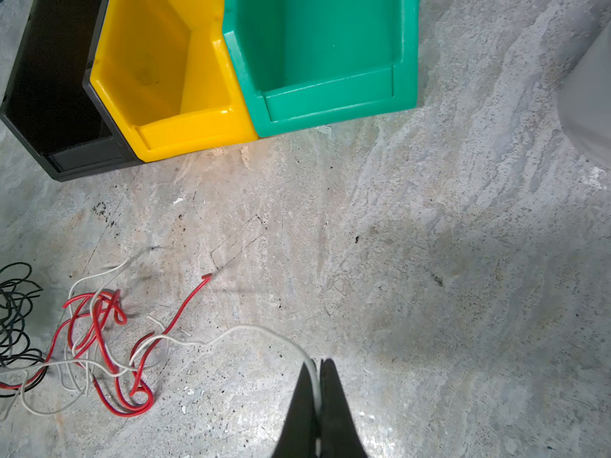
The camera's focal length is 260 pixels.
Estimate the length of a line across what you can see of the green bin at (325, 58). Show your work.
Physical span ≈ 11.9 cm
Opposite edges: (235, 68), (417, 68)
Span in the image = 417 - 235 = 182 px
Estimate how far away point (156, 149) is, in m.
0.23
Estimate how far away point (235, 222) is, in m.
0.23
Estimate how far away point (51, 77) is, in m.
0.27
